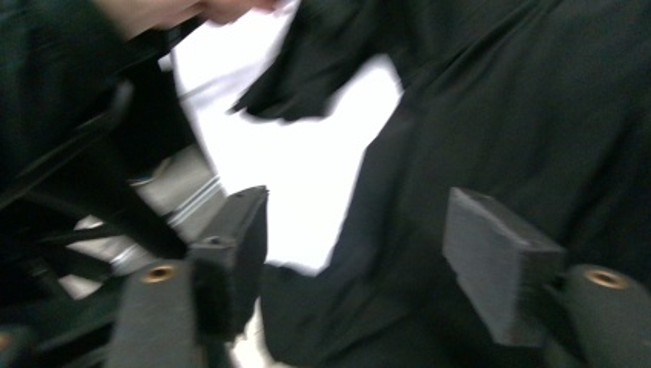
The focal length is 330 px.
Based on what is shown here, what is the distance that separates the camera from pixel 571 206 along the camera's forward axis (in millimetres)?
154

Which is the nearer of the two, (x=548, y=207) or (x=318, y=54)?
(x=548, y=207)

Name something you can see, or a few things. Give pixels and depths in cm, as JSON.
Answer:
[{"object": "black cloth", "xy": [498, 115], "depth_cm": 19.2}]

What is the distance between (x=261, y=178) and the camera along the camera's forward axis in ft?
0.837

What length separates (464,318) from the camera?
14.8 centimetres

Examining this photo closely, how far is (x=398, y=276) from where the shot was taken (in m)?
0.171

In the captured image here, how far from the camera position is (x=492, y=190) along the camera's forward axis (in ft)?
0.575

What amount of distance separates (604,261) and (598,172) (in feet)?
0.142

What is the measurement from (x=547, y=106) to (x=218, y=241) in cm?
19.1

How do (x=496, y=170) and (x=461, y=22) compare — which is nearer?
(x=496, y=170)

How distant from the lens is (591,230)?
0.147 meters

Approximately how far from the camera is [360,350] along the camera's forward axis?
16.1 centimetres

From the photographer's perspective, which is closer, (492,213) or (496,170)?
(492,213)

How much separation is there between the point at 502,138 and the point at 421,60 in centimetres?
9.3

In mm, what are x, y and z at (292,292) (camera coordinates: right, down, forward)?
(-19, 62, 191)

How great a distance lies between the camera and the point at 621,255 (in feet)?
0.454

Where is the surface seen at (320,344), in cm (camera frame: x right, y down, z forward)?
(-0.2, 8.2, 17.0)

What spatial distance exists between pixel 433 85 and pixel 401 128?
3.9 cm
